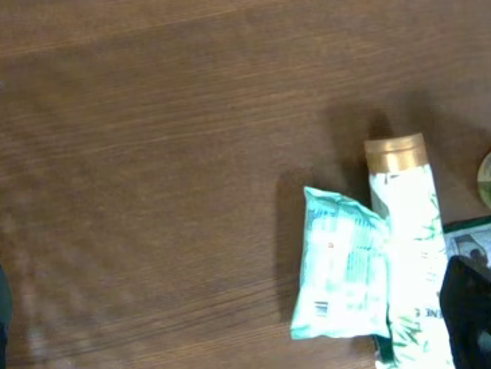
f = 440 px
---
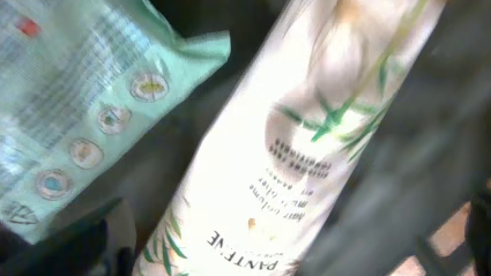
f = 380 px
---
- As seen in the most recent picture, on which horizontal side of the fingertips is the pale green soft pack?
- Left
